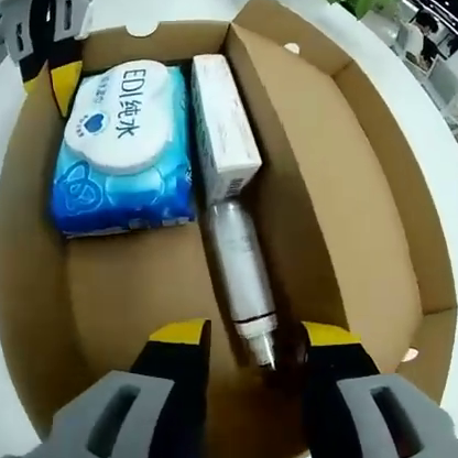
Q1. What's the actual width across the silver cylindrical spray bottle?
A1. Approximately 2.8 centimeters.

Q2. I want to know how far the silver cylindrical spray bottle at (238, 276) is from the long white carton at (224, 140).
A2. They're about 8.2 centimeters apart.

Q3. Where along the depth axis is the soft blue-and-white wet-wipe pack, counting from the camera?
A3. It's about 11.3 centimeters away.

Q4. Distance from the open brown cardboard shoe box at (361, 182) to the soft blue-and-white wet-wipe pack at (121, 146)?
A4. ~15.9 centimeters

